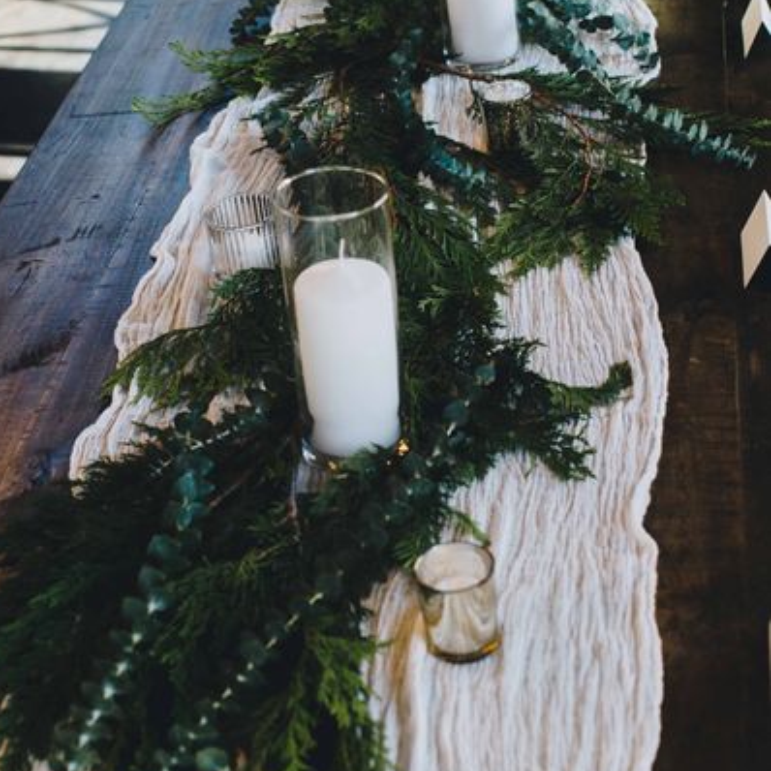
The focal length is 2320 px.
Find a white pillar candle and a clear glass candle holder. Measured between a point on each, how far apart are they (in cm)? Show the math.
White pillar candle: pixel (349, 355), depth ≈ 168.5 cm
Clear glass candle holder: pixel (339, 307), depth ≈ 167.5 cm
Offset across the image ≈ 3.6 cm
Depth offset = 168.5 - 167.5 = 1.0 cm
Distance = √(offset across the image² + depth offset²) = √(3.6² + 1.0²) = 3.7 cm
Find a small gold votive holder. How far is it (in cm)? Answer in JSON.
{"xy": [458, 601], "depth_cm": 156.7}
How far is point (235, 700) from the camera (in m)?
1.517
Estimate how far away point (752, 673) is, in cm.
154.9
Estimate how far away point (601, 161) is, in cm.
207.5
